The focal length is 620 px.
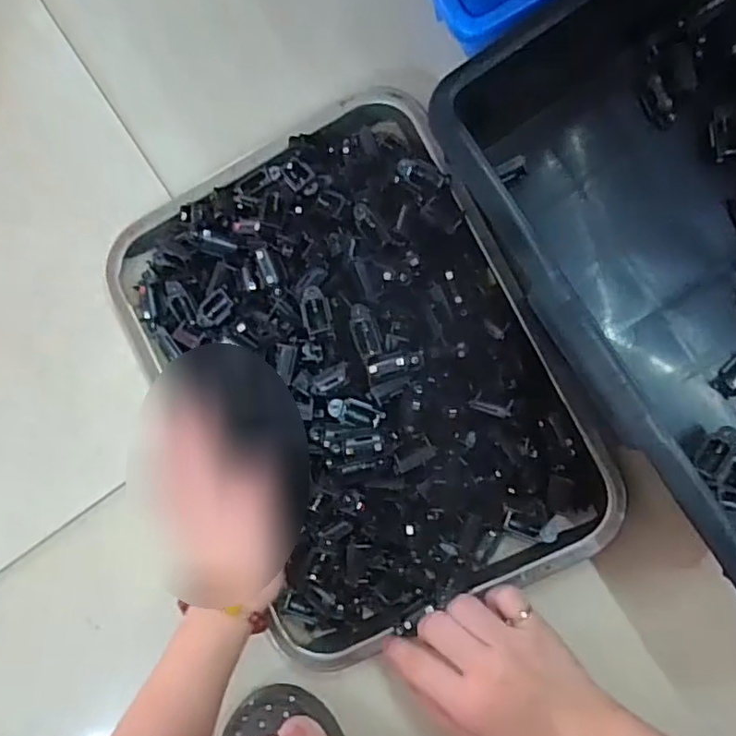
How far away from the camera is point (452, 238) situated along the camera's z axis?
416 mm

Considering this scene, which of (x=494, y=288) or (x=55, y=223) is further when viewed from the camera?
(x=55, y=223)

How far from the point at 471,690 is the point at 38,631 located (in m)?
0.341

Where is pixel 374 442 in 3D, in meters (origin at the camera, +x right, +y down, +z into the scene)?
(0.004, 0.046, 0.378)

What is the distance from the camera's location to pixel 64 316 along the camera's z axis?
0.494 meters

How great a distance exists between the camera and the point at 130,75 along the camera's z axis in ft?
1.593

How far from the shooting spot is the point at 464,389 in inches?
15.99

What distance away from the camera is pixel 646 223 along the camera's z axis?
425 mm

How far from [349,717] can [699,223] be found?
1.366 ft

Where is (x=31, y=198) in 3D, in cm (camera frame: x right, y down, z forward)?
(-27.2, -13.7, 50.3)

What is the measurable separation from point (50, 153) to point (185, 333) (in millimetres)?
205

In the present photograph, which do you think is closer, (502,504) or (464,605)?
(464,605)

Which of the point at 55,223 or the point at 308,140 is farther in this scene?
the point at 55,223

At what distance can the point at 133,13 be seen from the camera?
485 mm

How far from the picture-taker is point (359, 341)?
39.5 centimetres

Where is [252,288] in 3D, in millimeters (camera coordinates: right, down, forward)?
(-78, -54, 423)

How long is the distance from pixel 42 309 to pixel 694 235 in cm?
48.6

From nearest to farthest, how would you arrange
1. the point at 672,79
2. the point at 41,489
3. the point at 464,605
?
the point at 464,605 → the point at 672,79 → the point at 41,489

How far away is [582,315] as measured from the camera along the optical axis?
1.075 feet

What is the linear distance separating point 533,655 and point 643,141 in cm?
33.4

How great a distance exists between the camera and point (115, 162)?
0.488 metres

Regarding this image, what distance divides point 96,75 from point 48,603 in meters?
0.413

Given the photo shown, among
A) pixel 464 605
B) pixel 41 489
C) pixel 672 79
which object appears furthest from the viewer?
pixel 41 489
